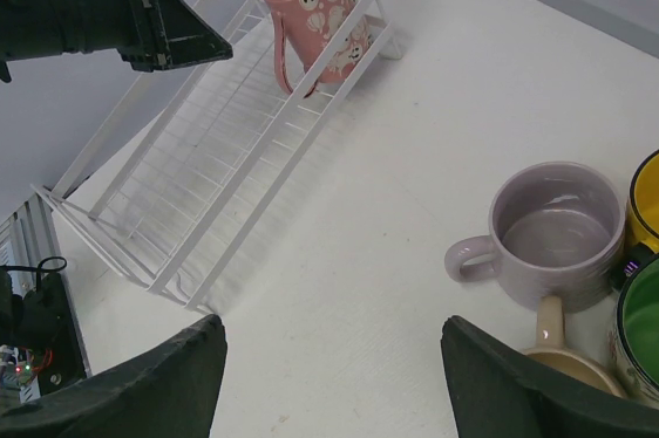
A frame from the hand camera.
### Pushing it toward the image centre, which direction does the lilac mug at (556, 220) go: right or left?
Left.

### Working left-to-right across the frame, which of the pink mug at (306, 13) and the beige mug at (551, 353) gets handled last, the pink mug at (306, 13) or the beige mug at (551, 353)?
The beige mug.

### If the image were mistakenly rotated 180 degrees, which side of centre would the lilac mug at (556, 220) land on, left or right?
Left.

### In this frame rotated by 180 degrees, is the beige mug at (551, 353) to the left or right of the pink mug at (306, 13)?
Left.

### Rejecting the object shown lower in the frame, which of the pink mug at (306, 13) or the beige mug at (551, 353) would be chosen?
The pink mug.

